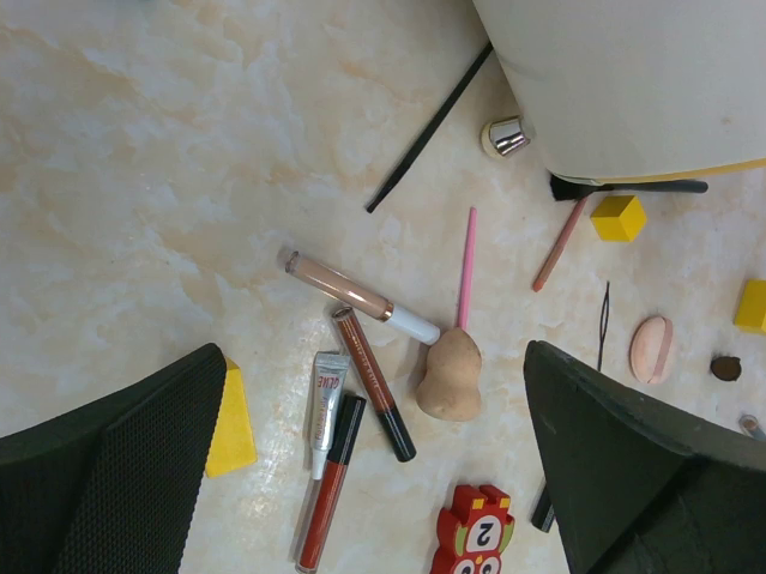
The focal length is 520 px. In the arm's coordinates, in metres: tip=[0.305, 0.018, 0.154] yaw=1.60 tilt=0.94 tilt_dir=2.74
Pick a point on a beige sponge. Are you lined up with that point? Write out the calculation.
Beige sponge: at (450, 378)
Going straight down, the gripper lands at: (241, 312)
Gap right in the picture ≈ 0.115 m
Gap up in the picture ≈ -0.041 m
Picture right, in the arm's axes = (cos(yaw), sin(yaw)) = (cos(1.60), sin(1.60)) = (-0.029, 1.000)
Picture up, in the arm's axes = (-sin(yaw), cos(yaw)) = (-1.000, -0.029)
Move = gap right * picture right + gap up * picture up = 0.115 * (-0.029, 1.000) + (-0.041) * (-1.000, -0.029) = (0.038, 0.116) m
Goal = tip + move = (0.305, 0.018) + (0.038, 0.116) = (0.343, 0.134) m
Distance to move = sqrt(0.038^2 + 0.116^2) = 0.122 m
Lined up (within 0.02 m)? 0.122 >= 0.02, so no
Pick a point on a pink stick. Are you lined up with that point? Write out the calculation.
Pink stick: at (468, 266)
Going straight down, the gripper lands at: (241, 312)
Gap right in the picture ≈ 0.147 m
Gap up in the picture ≈ 0.024 m
Picture right, in the arm's axes = (cos(yaw), sin(yaw)) = (cos(1.60), sin(1.60)) = (-0.029, 1.000)
Picture up, in the arm's axes = (-sin(yaw), cos(yaw)) = (-1.000, -0.029)
Move = gap right * picture right + gap up * picture up = 0.147 * (-0.029, 1.000) + 0.024 * (-1.000, -0.029) = (-0.028, 0.146) m
Goal = tip + move = (0.305, 0.018) + (-0.028, 0.146) = (0.277, 0.164) m
Distance to move = sqrt((-0.028)^2 + 0.146^2) = 0.149 m
Lined up (within 0.02 m)? 0.149 >= 0.02, so no
